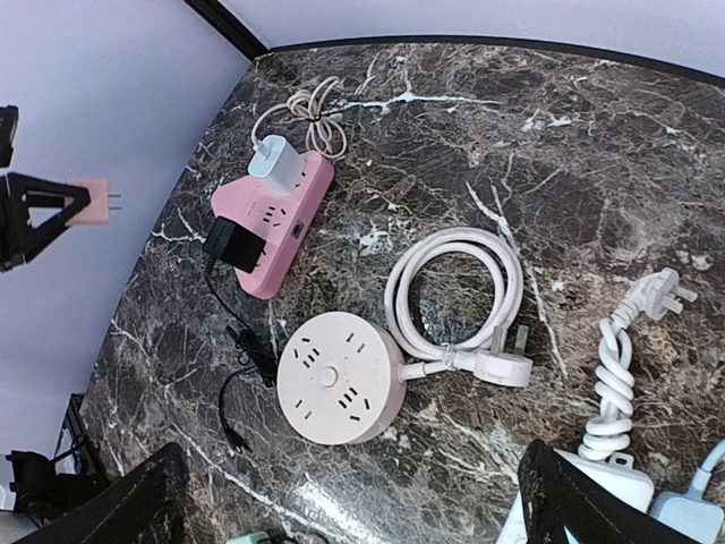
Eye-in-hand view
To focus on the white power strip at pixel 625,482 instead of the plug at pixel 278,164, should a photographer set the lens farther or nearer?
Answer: Nearer.
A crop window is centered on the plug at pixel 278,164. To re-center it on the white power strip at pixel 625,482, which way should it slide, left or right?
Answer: Right.
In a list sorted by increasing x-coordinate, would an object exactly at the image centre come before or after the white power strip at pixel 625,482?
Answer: Before.
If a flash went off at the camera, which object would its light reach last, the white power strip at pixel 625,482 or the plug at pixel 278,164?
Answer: The plug.
